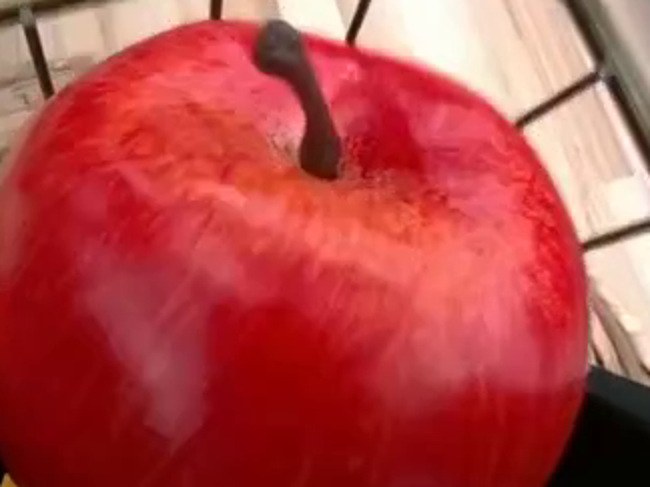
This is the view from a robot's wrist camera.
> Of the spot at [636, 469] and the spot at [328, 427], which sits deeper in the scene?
The spot at [636, 469] is farther.
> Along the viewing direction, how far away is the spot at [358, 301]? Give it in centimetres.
6.3 centimetres.
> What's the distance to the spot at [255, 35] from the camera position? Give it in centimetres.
The spot at [255, 35] sits about 8.2 centimetres away.
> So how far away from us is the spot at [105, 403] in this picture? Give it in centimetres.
Depth: 6.1 centimetres.
